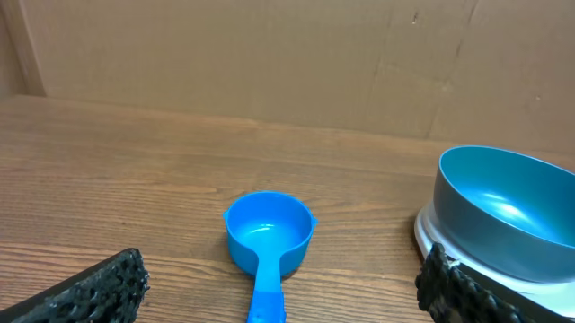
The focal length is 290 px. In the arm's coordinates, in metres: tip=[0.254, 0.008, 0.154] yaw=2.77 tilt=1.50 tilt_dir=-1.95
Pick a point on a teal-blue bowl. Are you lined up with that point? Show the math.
Teal-blue bowl: at (512, 202)
Spot straight below the gripper: below the image
Offset right in the image ≈ 0.287 m
Offset up in the image ≈ 0.215 m
Image right, in the arm's axes = (cos(yaw), sin(yaw)) = (cos(2.77), sin(2.77)) = (-0.932, 0.363)
Image up, in the arm's axes = (-sin(yaw), cos(yaw)) = (-0.363, -0.932)
Move = offset right × image right + offset up × image up = 0.287 × (-0.932, 0.363) + 0.215 × (-0.363, -0.932) = (-0.346, -0.096) m
Goal = tip + move = (0.254, 0.008) + (-0.346, -0.096) = (-0.092, -0.088) m
Distance to move = √((-0.346)² + (-0.096)²) = 0.359 m
Lined up (within 0.02 m)? 0.359 ≥ 0.02, so no
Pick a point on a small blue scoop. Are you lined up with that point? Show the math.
Small blue scoop: at (268, 240)
Spot straight below the gripper: below the image
Offset right in the image ≈ -0.002 m
Offset up in the image ≈ 0.169 m
Image right, in the arm's axes = (cos(yaw), sin(yaw)) = (cos(2.77), sin(2.77)) = (-0.932, 0.363)
Image up, in the arm's axes = (-sin(yaw), cos(yaw)) = (-0.363, -0.932)
Move = offset right × image right + offset up × image up = -0.002 × (-0.932, 0.363) + 0.169 × (-0.363, -0.932) = (-0.059, -0.158) m
Goal = tip + move = (0.254, 0.008) + (-0.059, -0.158) = (0.195, -0.150) m
Distance to move = √((-0.059)² + (-0.158)²) = 0.169 m
Lined up (within 0.02 m)? 0.169 ≥ 0.02, so no
